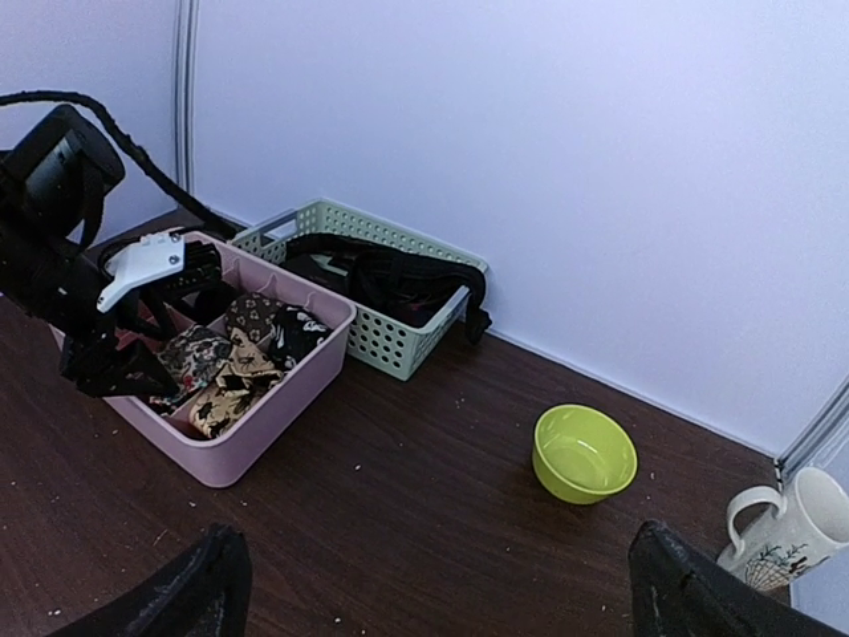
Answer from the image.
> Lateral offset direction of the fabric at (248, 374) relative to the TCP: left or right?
Left.
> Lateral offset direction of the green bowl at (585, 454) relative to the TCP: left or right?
Right.
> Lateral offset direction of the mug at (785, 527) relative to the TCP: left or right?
Right.
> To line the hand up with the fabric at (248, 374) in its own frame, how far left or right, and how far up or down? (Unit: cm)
Left: 15.1 centimeters; down: 9.5 centimeters.
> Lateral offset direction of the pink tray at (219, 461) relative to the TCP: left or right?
Left.
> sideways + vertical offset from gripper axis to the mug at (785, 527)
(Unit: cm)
Right: 31.4 centimeters; down: 19.9 centimeters.
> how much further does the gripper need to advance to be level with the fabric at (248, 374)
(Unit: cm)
Approx. 23.3 centimeters.
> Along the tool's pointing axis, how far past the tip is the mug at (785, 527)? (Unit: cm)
Approx. 12.2 centimeters.
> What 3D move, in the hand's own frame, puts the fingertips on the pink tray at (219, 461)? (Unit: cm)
Left: 17.3 centimeters; down: 15.0 centimeters; forward: 18.6 centimeters.
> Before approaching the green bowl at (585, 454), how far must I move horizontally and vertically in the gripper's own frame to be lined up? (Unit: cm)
Right: 16.4 centimeters; down: 23.2 centimeters.
